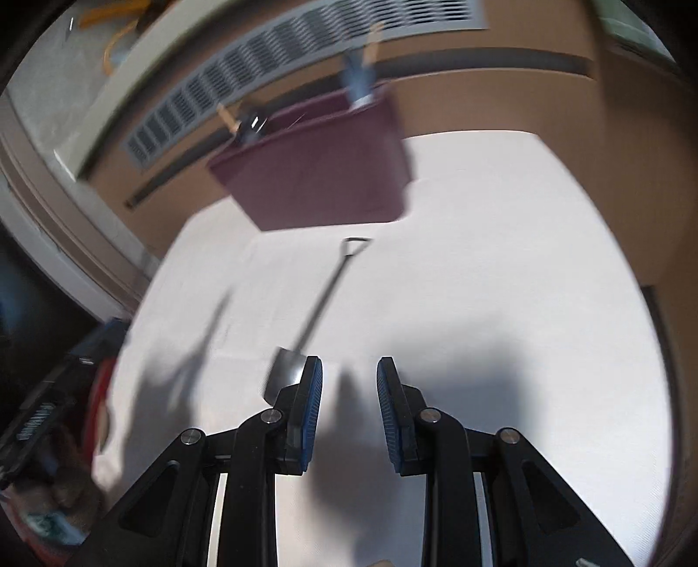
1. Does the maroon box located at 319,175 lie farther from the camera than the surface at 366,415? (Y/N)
Y
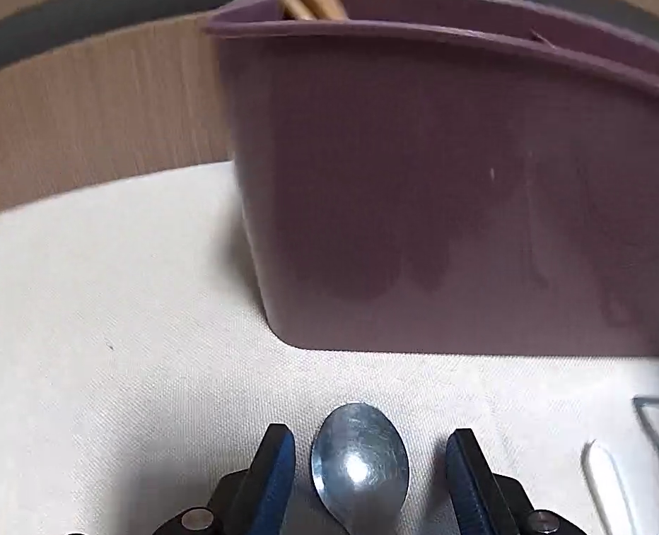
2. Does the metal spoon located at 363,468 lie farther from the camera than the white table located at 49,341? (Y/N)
N
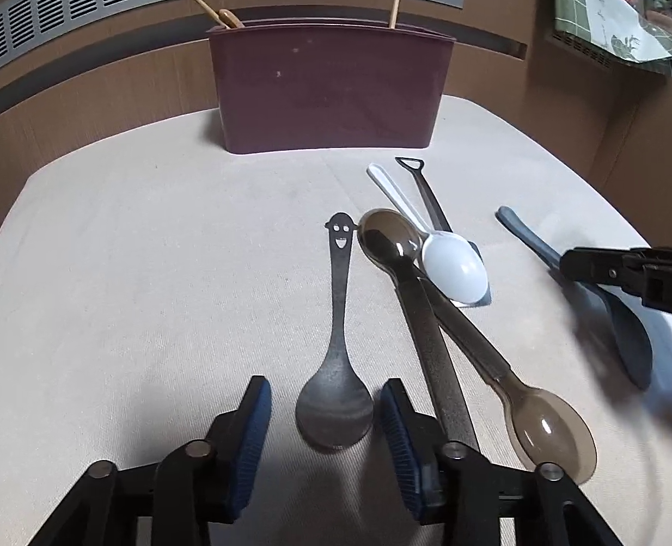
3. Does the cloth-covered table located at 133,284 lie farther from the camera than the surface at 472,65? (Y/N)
N
